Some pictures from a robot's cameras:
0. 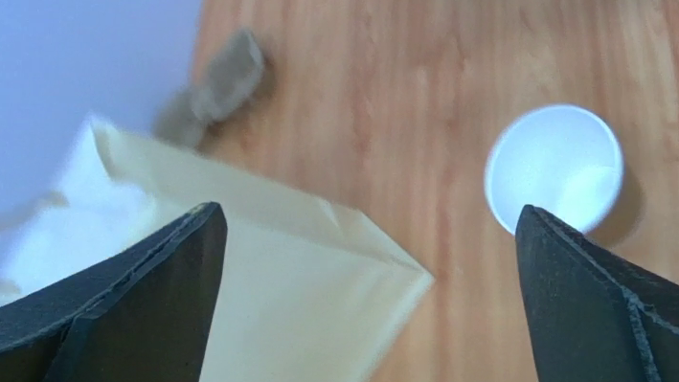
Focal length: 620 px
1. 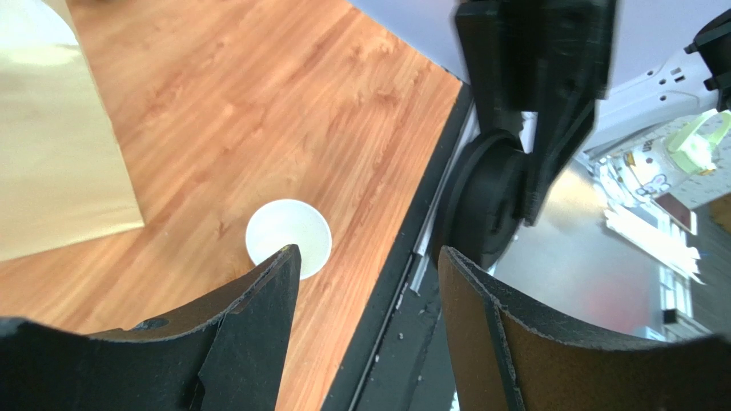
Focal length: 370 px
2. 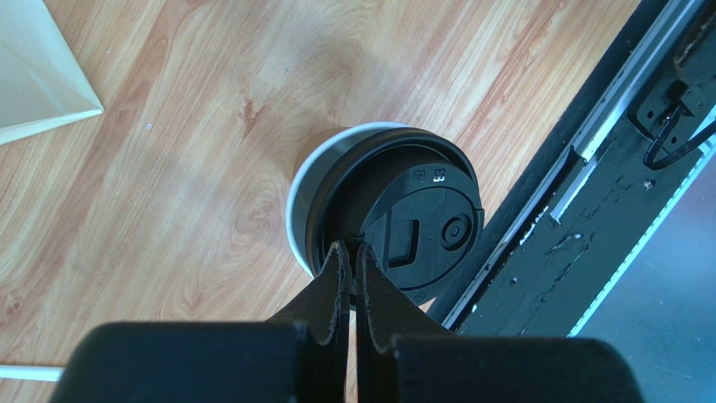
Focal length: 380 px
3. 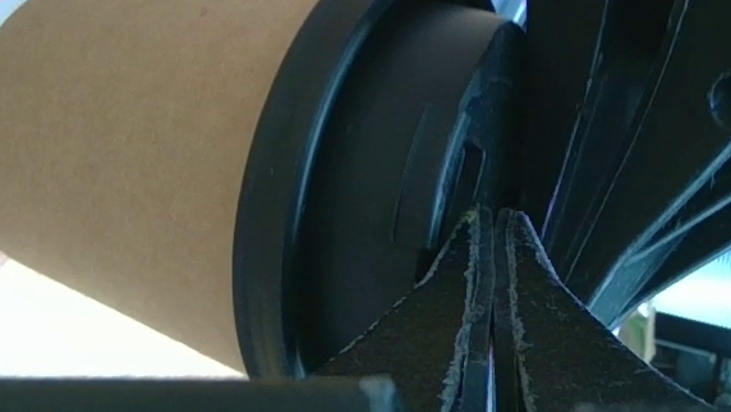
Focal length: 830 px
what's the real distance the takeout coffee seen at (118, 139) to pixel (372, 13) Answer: 47 millimeters
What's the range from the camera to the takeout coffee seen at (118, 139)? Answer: 142 millimeters
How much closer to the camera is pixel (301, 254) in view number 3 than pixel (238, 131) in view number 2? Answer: 117 millimeters
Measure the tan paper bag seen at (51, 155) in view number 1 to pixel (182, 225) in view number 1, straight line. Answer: 191 millimeters
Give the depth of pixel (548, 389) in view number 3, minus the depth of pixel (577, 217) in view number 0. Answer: -354 millimeters
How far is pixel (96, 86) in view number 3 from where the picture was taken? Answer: 147 millimeters
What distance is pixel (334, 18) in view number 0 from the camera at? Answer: 706 millimeters
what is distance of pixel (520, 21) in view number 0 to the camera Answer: 529 millimeters
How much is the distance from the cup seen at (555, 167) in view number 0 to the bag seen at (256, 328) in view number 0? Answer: 235 millimeters
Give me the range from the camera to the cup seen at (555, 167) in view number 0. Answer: 427 millimeters
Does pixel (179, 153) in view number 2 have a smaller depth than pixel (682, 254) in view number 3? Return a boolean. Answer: false
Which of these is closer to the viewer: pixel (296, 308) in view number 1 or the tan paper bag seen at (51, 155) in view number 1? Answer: the tan paper bag seen at (51, 155) in view number 1
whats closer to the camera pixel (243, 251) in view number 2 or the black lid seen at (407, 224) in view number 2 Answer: the black lid seen at (407, 224) in view number 2
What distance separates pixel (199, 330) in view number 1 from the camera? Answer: 67 millimeters
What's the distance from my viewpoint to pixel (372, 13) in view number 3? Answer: 129 millimeters
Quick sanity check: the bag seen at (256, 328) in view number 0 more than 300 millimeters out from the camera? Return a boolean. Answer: true
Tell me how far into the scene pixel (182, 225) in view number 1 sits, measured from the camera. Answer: 433 millimeters
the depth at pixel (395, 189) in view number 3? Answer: 122 millimeters
